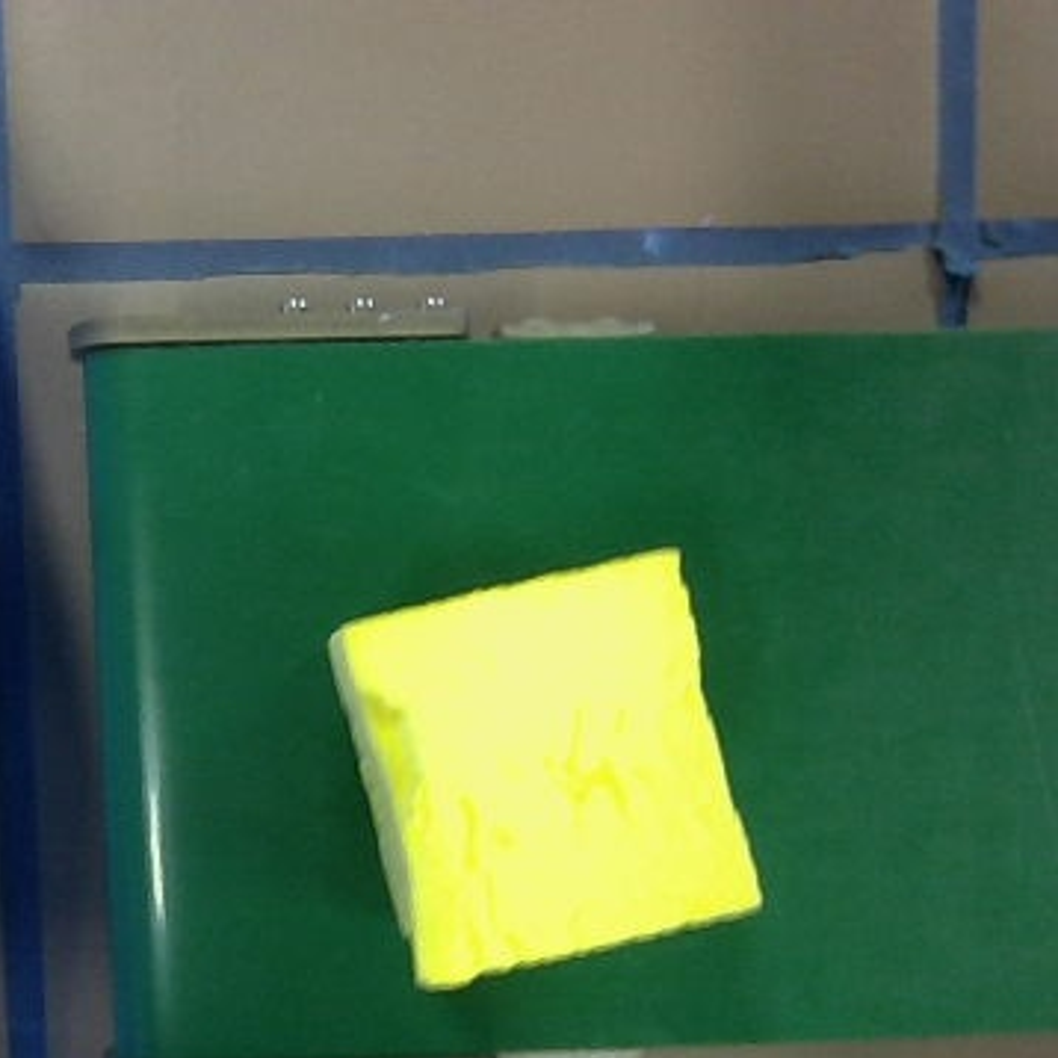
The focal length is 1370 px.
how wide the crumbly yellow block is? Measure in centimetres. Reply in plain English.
The crumbly yellow block: about 6.9 centimetres.
